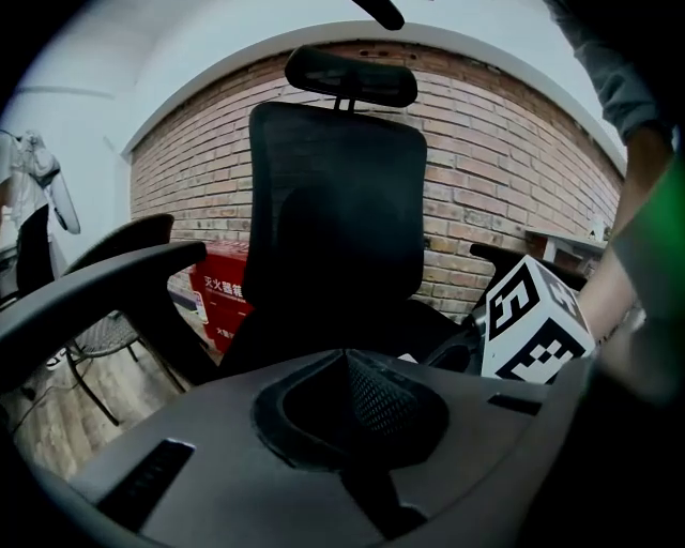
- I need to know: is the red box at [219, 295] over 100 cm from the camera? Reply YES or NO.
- NO
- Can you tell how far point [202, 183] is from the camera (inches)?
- 25.1 in
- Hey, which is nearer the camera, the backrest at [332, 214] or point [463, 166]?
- the backrest at [332, 214]
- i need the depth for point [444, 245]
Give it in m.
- 0.559 m
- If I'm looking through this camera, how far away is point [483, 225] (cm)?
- 50.6 cm
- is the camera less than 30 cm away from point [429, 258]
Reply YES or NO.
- NO
